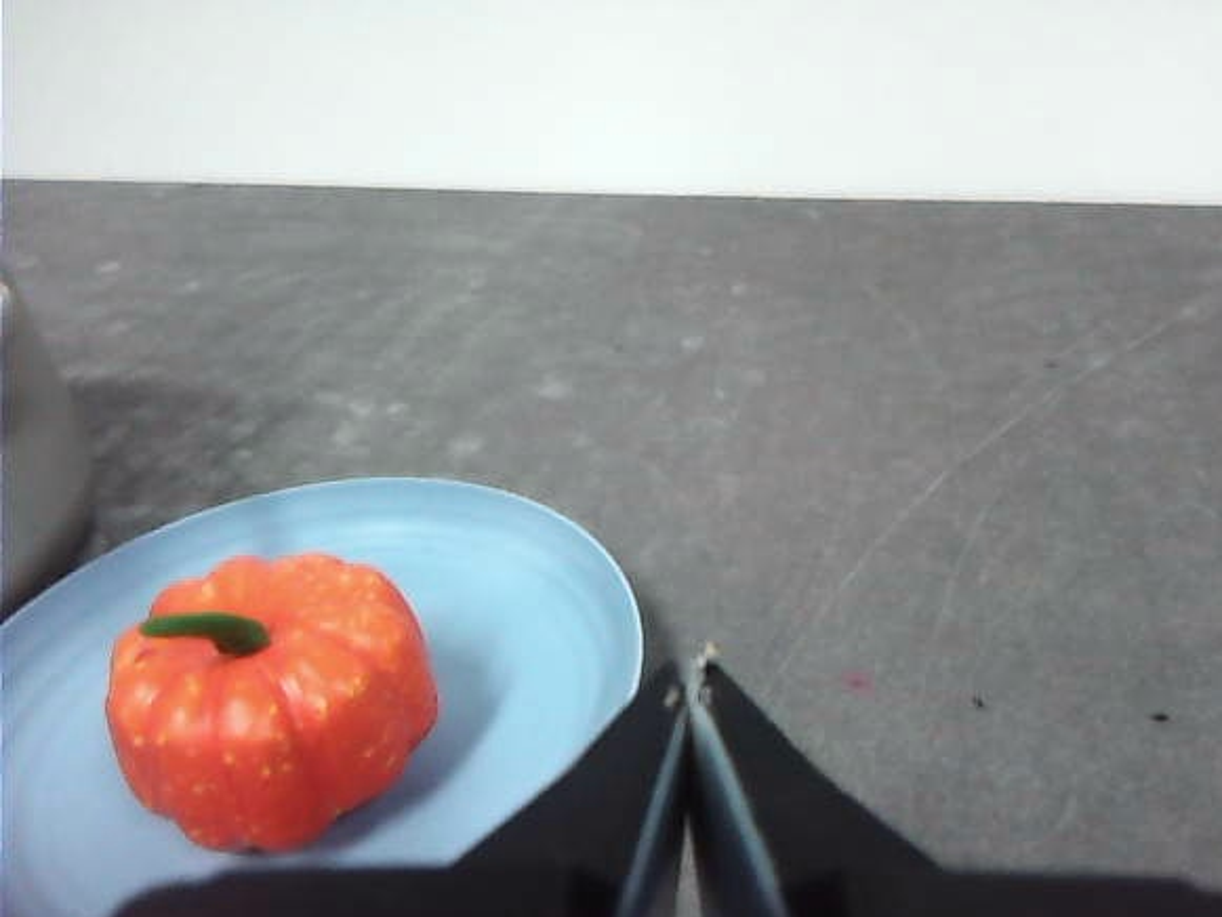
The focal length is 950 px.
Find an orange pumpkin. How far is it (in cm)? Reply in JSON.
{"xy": [274, 699], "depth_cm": 22.7}
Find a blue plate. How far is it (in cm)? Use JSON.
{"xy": [526, 608], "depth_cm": 32.6}
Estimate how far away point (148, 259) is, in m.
0.64
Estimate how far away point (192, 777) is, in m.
0.23
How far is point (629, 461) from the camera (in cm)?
41.5
